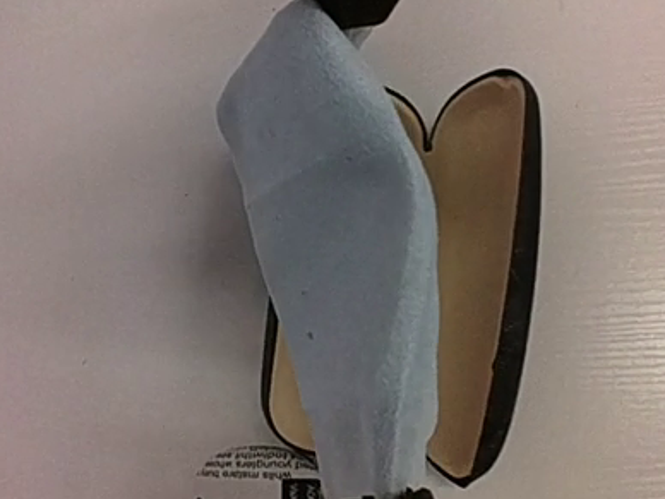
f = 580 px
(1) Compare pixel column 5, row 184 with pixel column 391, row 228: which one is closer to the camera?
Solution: pixel column 391, row 228
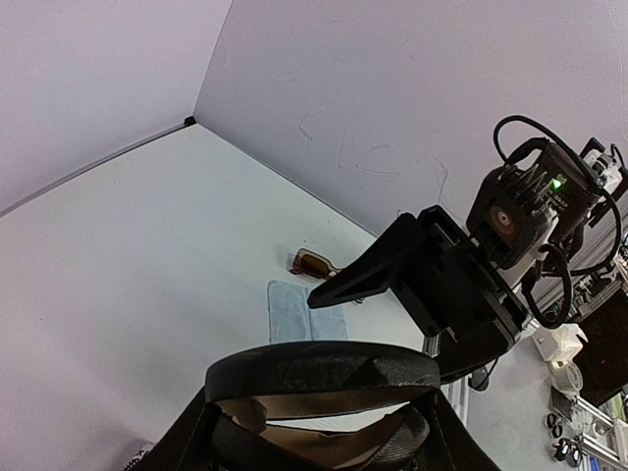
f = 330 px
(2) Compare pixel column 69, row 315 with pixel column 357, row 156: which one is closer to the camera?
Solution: pixel column 69, row 315
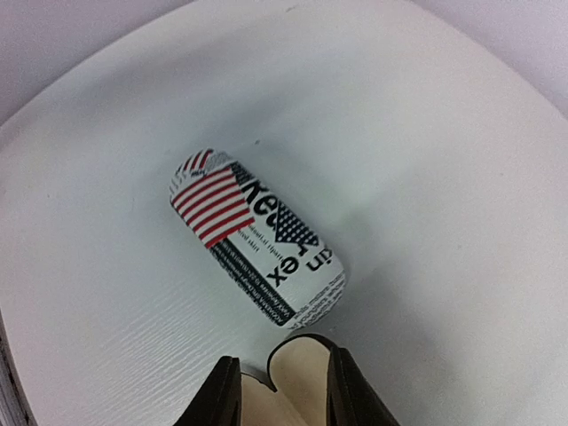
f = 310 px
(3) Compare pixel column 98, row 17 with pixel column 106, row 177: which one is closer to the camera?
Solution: pixel column 106, row 177
